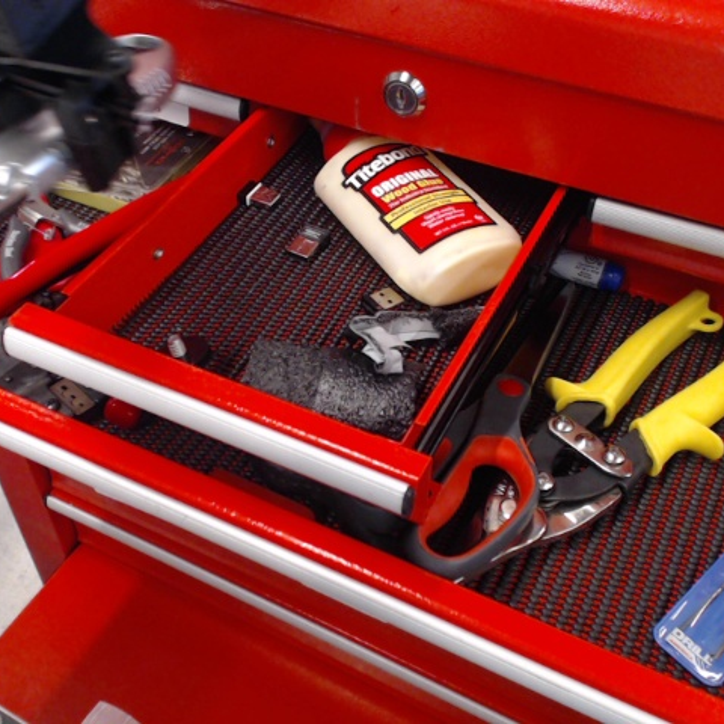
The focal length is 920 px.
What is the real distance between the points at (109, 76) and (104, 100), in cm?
2.0
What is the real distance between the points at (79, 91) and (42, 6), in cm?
3.0
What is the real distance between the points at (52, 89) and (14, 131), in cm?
4.2
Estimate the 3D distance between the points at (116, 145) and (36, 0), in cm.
6.9
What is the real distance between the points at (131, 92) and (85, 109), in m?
0.02
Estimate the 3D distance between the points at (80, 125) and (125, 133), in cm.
3.5
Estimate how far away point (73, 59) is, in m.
0.33
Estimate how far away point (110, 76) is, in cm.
32.1
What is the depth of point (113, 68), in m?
0.32
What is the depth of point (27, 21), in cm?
32.1
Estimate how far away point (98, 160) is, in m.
0.36
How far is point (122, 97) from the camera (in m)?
0.33
